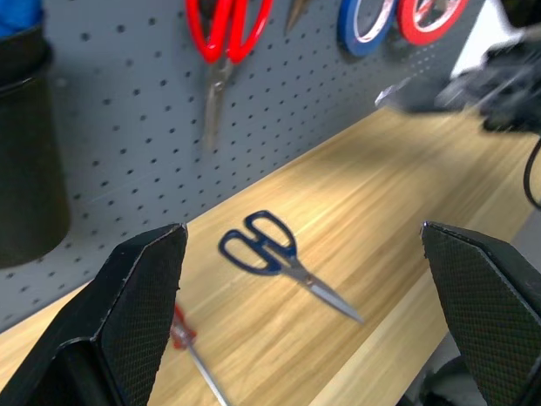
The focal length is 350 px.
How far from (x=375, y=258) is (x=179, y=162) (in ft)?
0.803

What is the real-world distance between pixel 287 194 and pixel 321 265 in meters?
0.111

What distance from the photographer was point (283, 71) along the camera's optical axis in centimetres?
38.9

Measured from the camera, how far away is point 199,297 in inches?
13.79

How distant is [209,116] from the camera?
0.349m

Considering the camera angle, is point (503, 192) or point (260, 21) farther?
point (503, 192)

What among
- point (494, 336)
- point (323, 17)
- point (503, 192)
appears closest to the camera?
point (494, 336)

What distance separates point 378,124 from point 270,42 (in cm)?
27.7

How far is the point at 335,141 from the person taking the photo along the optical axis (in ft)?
1.722

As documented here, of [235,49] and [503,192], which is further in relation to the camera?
[503,192]

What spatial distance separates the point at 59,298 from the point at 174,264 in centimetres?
33.6

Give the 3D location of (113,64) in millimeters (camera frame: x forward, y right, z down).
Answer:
(265, -122, -108)

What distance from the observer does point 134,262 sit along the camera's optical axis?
7.1 centimetres

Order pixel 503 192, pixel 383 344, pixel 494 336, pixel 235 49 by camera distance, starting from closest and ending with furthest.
pixel 494 336, pixel 235 49, pixel 383 344, pixel 503 192

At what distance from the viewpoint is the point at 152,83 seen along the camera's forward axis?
11.50 inches

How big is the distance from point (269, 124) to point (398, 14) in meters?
0.228

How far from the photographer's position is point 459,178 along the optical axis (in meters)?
0.489

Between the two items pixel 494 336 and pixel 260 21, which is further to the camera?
pixel 260 21

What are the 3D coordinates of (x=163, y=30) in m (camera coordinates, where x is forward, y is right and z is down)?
(0.268, -0.084, -0.136)

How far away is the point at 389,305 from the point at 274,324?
122 mm

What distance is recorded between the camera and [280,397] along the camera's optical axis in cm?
29.2

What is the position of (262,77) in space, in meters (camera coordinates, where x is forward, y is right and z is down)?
(0.374, -0.009, -0.137)

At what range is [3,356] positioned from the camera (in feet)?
0.990
